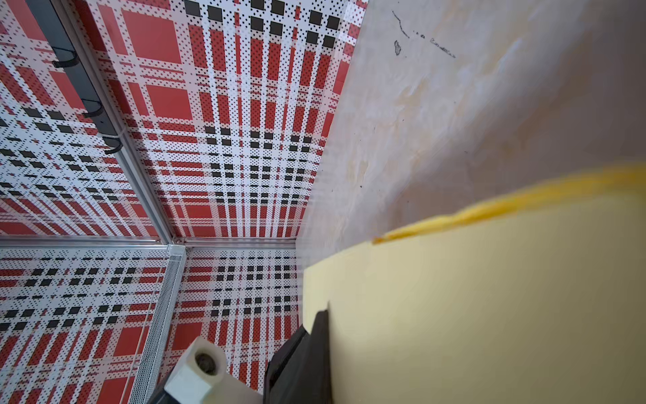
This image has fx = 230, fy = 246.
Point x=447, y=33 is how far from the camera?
Somewhere near 18.9 cm.
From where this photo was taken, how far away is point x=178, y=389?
14.9 cm, roughly.
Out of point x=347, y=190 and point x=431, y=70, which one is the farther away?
Point x=347, y=190 is deeper.
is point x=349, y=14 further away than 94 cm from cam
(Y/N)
N
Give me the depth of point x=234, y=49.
I'd estimate 43.2 cm.
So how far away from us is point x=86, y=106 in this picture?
41.8 cm from the camera.
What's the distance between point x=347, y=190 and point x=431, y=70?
I'd say 21.5 cm.
